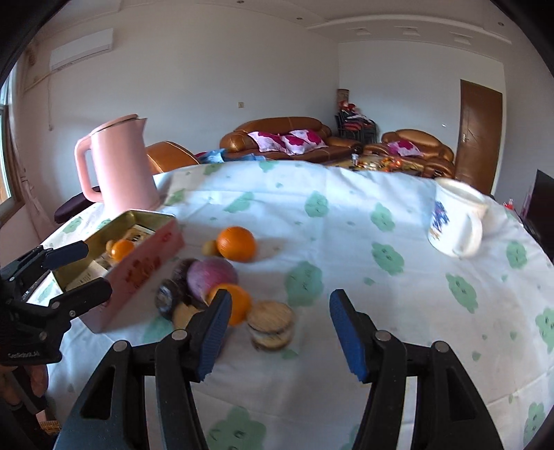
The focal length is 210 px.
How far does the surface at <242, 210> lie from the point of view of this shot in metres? The scene depth at the surface at <242, 210> is 0.38 metres.
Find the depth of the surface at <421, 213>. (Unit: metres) The range from the camera to the surface at <421, 213> is 0.32 metres.
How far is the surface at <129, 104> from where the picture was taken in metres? Relative to the camera, the surface at <129, 104> sits at a depth of 1.55 metres.
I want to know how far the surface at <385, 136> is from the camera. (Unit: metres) The surface at <385, 136> has a depth from the camera of 3.18 metres.
